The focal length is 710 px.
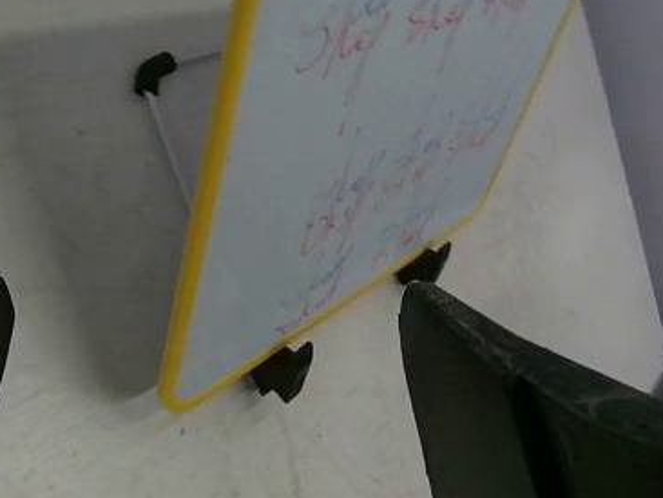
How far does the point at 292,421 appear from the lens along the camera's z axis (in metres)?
0.372

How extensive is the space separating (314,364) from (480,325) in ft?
0.907

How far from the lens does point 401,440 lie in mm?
445

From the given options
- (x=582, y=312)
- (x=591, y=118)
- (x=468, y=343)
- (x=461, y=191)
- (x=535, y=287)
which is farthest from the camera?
(x=591, y=118)

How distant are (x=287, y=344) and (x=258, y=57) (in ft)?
0.547

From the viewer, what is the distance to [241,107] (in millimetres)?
213

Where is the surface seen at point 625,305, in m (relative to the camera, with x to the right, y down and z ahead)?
(0.298, 0.056, 0.781)

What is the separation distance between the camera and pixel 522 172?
627 millimetres

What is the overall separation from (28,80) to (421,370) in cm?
21.3

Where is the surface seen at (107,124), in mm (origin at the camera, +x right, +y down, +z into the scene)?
(-98, -55, 301)

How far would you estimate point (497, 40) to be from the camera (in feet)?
1.181

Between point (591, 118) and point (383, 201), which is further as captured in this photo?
point (591, 118)

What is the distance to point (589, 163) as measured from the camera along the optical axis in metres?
0.755

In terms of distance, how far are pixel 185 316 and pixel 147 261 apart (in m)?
0.068

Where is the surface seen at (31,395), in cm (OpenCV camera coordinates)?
(-11.4, 5.6, 26.0)

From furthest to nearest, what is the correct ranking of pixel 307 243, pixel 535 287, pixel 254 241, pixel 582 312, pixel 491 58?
pixel 582 312
pixel 535 287
pixel 491 58
pixel 307 243
pixel 254 241

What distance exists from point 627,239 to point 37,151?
2.276ft

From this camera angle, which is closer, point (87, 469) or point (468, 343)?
point (468, 343)

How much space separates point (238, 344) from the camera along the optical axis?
29.6cm

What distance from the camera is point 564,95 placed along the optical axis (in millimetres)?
727

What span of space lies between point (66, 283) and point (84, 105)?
7.7cm

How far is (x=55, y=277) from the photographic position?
0.894 feet

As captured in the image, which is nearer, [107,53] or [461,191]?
[107,53]
